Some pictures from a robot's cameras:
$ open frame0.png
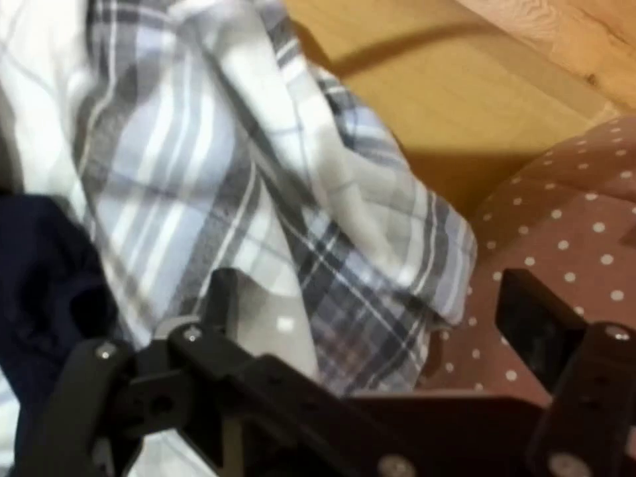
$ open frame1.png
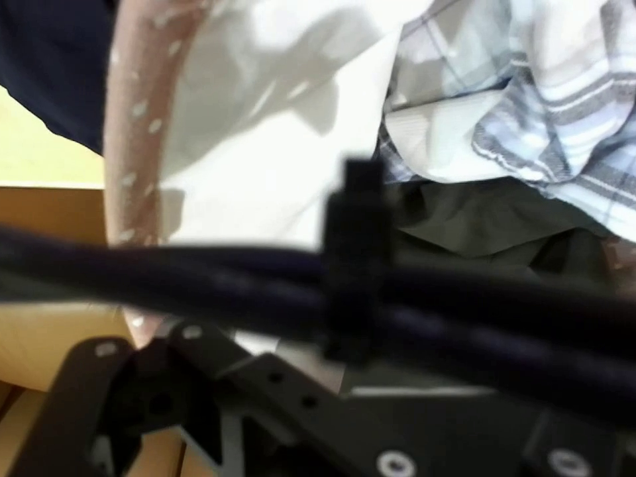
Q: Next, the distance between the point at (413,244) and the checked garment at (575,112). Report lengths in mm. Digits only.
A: 175
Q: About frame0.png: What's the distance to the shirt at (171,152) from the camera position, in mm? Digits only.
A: 147
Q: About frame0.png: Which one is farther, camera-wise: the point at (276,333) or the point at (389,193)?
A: point at (389,193)
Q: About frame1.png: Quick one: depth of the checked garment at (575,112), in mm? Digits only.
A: 211
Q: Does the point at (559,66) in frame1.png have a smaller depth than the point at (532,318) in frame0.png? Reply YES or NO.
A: NO
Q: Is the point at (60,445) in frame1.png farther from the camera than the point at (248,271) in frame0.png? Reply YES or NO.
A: NO
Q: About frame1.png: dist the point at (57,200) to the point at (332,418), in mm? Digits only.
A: 1226
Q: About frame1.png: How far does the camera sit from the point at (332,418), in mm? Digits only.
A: 81
